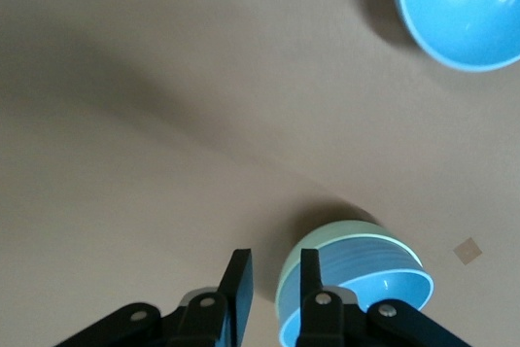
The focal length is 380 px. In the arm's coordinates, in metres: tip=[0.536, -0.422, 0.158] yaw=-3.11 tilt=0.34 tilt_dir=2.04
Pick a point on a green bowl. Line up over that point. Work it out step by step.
Green bowl: at (341, 234)
Where the gripper would land: (257, 127)
Offset right in the picture ≈ 0.061 m
Offset up in the picture ≈ -0.080 m
Picture right, in the arm's axes = (cos(yaw), sin(yaw)) = (cos(-3.11), sin(-3.11)) = (-1.000, -0.032)
Picture up, in the arm's axes = (-sin(yaw), cos(yaw)) = (0.032, -1.000)
Move = offset right × picture right + offset up × picture up = 0.061 × (-1.000, -0.032) + (-0.080) × (0.032, -1.000) = (-0.064, 0.078) m
Target = tip + move = (0.536, -0.422) + (-0.064, 0.078) = (0.472, -0.344) m
Length of the move = √((-0.064)² + 0.078²) = 0.101 m
Lined up already (within 0.02 m)? 0.101 ≥ 0.02, so no
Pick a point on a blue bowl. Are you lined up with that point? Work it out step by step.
Blue bowl: at (370, 286)
Where the gripper would land: (257, 127)
Offset right in the picture ≈ 0.090 m
Offset up in the picture ≈ -0.143 m
Picture right, in the arm's axes = (cos(yaw), sin(yaw)) = (cos(-3.11), sin(-3.11)) = (-1.000, -0.032)
Picture up, in the arm's axes = (-sin(yaw), cos(yaw)) = (0.032, -1.000)
Move = offset right × picture right + offset up × picture up = 0.090 × (-1.000, -0.032) + (-0.143) × (0.032, -1.000) = (-0.095, 0.140) m
Target = tip + move = (0.536, -0.422) + (-0.095, 0.140) = (0.441, -0.282) m
Length of the move = √((-0.095)² + 0.140²) = 0.169 m
Lined up (within 0.02 m)? 0.169 ≥ 0.02, so no
